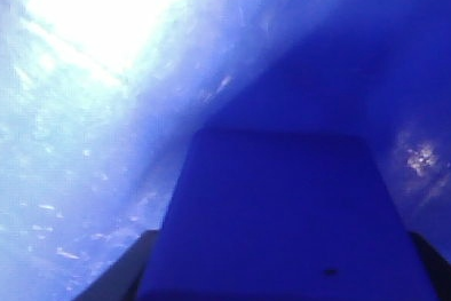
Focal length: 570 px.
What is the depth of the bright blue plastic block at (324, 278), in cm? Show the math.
Actual span ≈ 3.9 cm
Edges: (143, 278), (427, 278)
Apparent span = 427 - 143 = 284 px
Depth = focal length × actual span / apparent span = 570 × 3.9 / 284 = 7.8 cm
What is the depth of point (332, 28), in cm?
14.8
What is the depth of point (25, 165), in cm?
15.2
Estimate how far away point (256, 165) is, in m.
0.115
